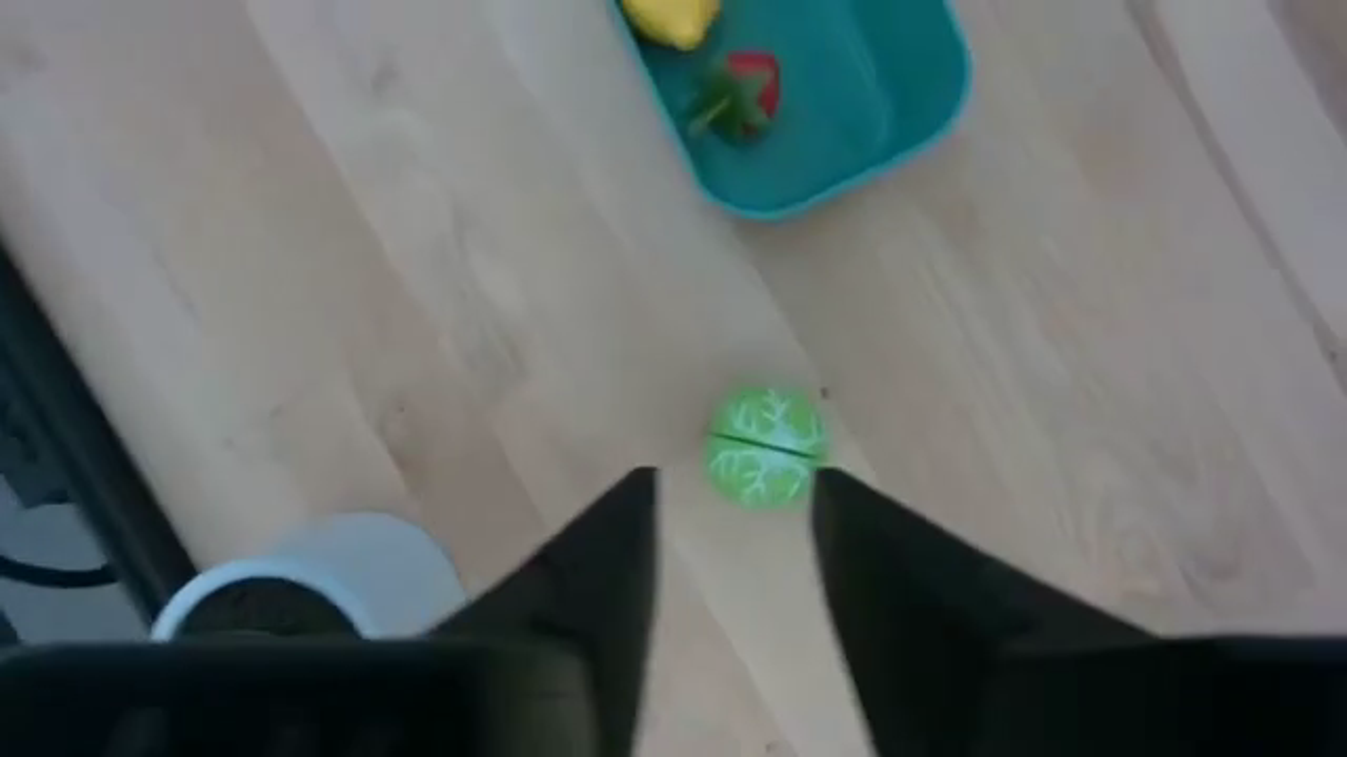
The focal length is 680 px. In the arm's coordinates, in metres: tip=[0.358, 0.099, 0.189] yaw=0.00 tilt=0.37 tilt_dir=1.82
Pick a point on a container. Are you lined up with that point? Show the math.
Container: pixel (845, 127)
Going straight down, the gripper lands at: (745, 438)
Error right in the picture: about 0.043 m
Error up in the picture: about 0.131 m
Picture right, in the arm's axes = (cos(yaw), sin(yaw)) = (cos(0.00), sin(0.00)) = (1.000, 0.000)
Picture up, in the arm's axes = (-sin(yaw), cos(yaw)) = (0.000, 1.000)
Move = error right * picture right + error up * picture up = 0.043 * (1.000, 0.000) + 0.131 * (0.000, 1.000) = (0.043, 0.131) m
Target = tip + move = (0.358, 0.099) + (0.043, 0.131) = (0.401, 0.230) m
Length of the move = sqrt(0.043^2 + 0.131^2) = 0.138 m
Lined up (within 0.02 m)? 0.138 >= 0.02, so no
